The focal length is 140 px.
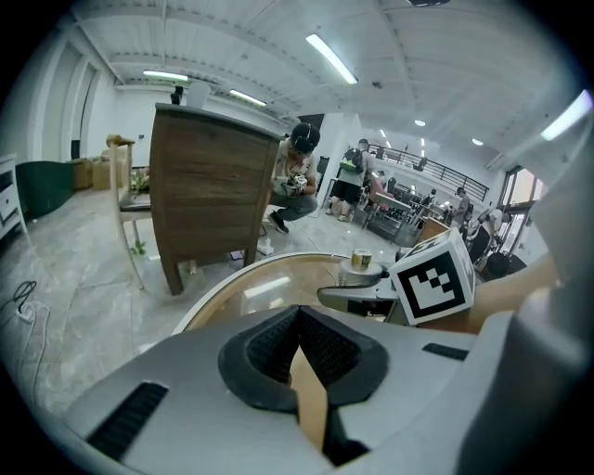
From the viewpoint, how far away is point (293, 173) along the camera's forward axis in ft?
3.48

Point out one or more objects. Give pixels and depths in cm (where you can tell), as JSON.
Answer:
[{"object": "container", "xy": [362, 271], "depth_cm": 19.3}, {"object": "round glass-topped table", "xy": [269, 288]}]

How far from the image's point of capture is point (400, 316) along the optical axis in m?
0.12

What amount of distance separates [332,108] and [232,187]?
421.9 centimetres

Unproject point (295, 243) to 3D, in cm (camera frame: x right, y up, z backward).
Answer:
(-2.5, -6.3, -134.9)

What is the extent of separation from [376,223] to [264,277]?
3.08 m

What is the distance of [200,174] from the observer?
39.9 centimetres

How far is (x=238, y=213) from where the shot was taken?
580mm

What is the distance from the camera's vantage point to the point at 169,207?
369 millimetres

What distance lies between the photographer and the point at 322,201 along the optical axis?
11.332 feet

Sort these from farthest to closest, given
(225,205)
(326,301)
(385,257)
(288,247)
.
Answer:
(385,257)
(288,247)
(225,205)
(326,301)

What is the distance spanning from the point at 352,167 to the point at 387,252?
5.008ft

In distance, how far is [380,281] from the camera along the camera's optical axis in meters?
0.17

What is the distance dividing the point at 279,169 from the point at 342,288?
1.05m

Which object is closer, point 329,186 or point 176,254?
point 176,254

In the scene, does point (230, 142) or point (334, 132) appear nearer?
point (230, 142)

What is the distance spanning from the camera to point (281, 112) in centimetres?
398.6

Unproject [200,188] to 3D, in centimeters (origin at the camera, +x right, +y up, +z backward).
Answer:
(-34.4, 17.0, -42.0)
